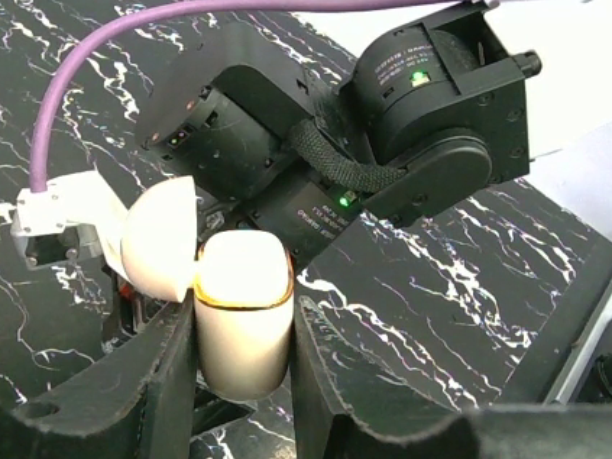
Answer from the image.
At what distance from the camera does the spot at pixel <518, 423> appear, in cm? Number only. 3.4
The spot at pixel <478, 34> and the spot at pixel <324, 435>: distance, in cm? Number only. 23.0
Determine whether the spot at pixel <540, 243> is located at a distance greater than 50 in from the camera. No.
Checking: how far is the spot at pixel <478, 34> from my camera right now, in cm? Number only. 26.2
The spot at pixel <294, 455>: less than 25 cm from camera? No.
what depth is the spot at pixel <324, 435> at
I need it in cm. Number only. 7.9
